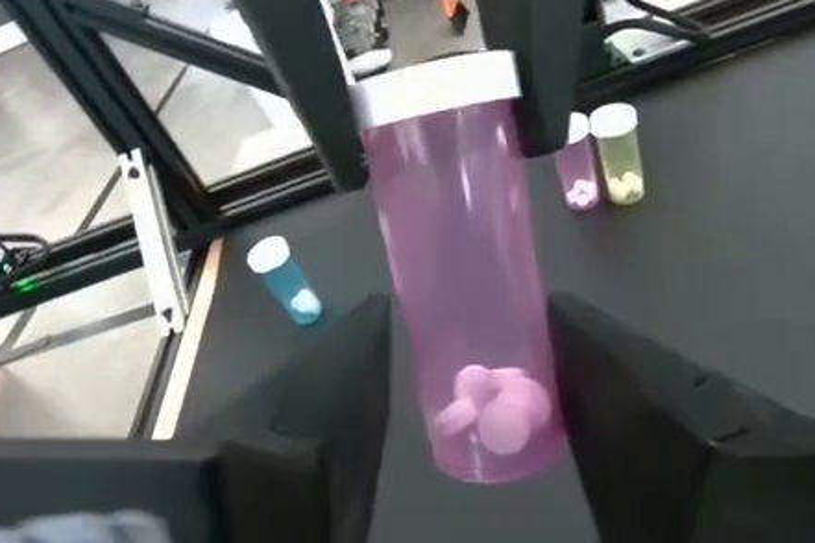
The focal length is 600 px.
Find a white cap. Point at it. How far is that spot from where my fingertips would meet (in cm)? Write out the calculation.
Where the fingertips would meet: pixel (467, 315), depth ≈ 10.9 cm
White cap: pixel (614, 119), depth ≈ 35.7 cm
Ahead = object depth - fingertip depth = 35.7 - 10.9 = 24.8 cm
Right of the fingertips ≈ 11.2 cm
Down from the fingertips ≈ -7.5 cm
Straight-line distance = sqrt(ahead^2 + right^2 + down^2) = sqrt(24.8^2 + 11.2^2 + (-7.5)^2) = 28.2 cm
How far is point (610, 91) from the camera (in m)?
0.481
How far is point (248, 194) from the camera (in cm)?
56.0
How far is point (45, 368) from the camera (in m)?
0.485
